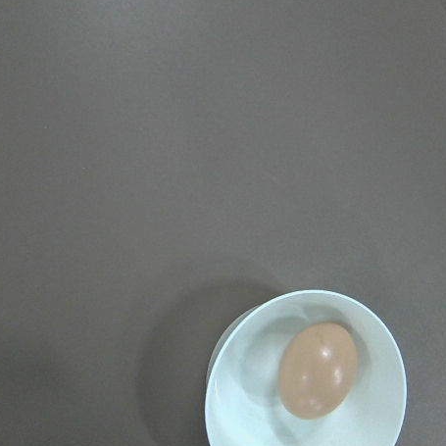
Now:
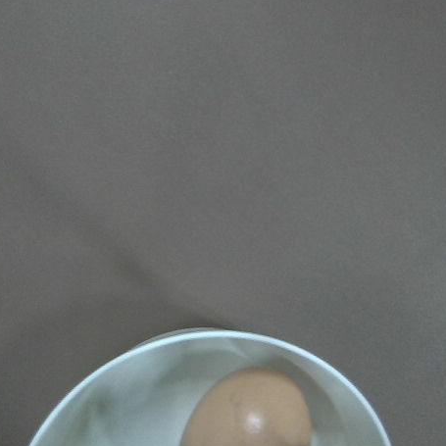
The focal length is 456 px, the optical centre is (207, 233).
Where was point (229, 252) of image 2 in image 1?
[303, 259]
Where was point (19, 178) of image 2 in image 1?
[190, 206]
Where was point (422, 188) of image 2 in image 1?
[409, 231]
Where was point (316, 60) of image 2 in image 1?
[354, 154]
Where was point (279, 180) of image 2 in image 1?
[332, 220]
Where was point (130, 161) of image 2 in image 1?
[252, 201]
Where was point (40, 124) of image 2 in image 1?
[205, 176]
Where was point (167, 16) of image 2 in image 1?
[277, 122]
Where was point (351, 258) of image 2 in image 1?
[370, 268]
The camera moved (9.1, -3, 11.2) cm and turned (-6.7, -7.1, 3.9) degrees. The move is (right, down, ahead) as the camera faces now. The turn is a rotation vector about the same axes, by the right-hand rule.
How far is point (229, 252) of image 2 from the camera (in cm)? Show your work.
Same point in image 1: (303, 259)
Lens distortion: small
With the camera's turn undone = (303, 259) rotated by (6.7, 7.1, -3.9) degrees = (364, 197)
Shift in x = 364 - 229 = 135 px
Pixels from centre = 364 - 207 = 157 px
Depth = (focal length × move right - pixels from centre × move ahead) / shift = (456 × 9.1 - 157 × 11.2) / 135 = (4149.6 - 1758.4) / 135 = 2391.2 / 135 = 17.7 cm
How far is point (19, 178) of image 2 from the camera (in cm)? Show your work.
Same point in image 1: (190, 206)
Lens distortion: small
With the camera's turn undone = (190, 206) rotated by (6.7, 7.1, -3.9) degrees = (243, 151)
Shift in x = 243 - 19 = 224 px
Pixels from centre = 243 - 207 = 36 px
Depth = (focal length × move right - pixels from centre × move ahead) / shift = (456 × 9.1 - 36 × 11.2) / 224 = (4149.6 - 403.2) / 224 = 3746.4 / 224 = 16.7 cm
